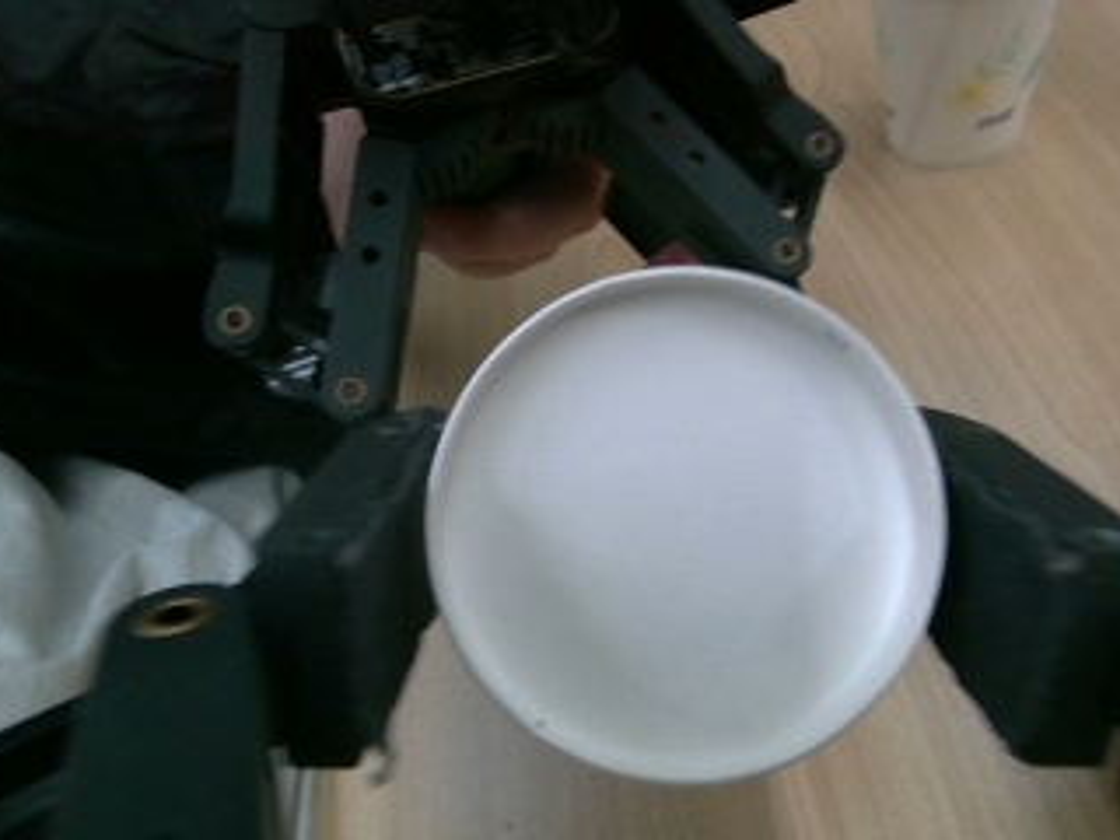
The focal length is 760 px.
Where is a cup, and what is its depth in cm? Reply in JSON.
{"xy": [964, 47], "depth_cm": 26.7}
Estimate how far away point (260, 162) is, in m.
0.134
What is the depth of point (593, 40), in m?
0.135
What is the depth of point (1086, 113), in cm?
30.7
